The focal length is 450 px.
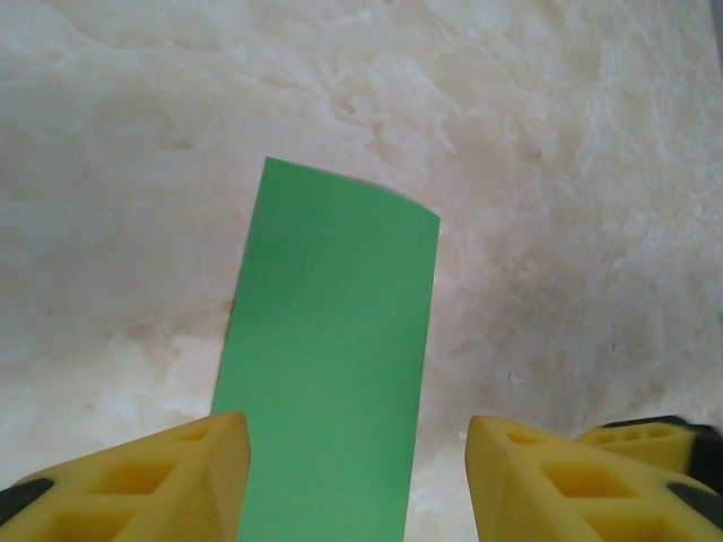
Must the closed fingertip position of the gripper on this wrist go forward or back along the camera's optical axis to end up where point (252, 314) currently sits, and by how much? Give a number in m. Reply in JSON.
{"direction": "forward", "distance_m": 0.093}

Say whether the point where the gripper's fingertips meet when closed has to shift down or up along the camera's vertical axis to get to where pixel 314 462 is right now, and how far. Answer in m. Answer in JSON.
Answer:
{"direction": "down", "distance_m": 0.048}

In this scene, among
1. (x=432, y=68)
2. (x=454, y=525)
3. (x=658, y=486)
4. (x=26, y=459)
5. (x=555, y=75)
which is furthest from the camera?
(x=555, y=75)

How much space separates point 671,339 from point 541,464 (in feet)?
1.295

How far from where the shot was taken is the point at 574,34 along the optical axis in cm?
35.2

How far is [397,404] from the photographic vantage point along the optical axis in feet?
0.724

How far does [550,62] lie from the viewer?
0.329 m

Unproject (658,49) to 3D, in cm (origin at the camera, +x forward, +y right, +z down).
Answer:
(43.3, 29.9, -22.2)

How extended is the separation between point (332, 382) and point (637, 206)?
32.3cm

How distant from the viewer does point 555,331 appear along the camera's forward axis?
0.294 m

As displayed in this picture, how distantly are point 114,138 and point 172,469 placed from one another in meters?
0.141

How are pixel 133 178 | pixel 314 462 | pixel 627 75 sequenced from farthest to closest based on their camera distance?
pixel 627 75, pixel 314 462, pixel 133 178

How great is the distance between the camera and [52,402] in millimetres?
147

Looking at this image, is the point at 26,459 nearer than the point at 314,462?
Yes

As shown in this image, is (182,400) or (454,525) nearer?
(182,400)

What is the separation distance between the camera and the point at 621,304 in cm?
34.3

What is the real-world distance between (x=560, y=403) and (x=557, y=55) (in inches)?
10.08

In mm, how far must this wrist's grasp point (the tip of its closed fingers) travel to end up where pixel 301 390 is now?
105

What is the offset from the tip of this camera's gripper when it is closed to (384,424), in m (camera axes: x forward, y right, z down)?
(0.122, 0.014, 0.038)

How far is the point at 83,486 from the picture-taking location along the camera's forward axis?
0.064 metres

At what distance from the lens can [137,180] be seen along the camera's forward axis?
169 millimetres

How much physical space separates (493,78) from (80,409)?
29.1 centimetres

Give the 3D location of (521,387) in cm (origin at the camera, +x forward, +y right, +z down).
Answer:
(27.1, 10.2, 6.9)

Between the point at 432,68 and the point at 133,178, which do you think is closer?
the point at 133,178

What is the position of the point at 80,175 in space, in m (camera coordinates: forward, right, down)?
(0.159, -0.099, -0.036)

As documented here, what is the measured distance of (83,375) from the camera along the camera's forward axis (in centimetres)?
15.3

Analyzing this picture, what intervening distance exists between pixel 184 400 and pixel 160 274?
49 mm
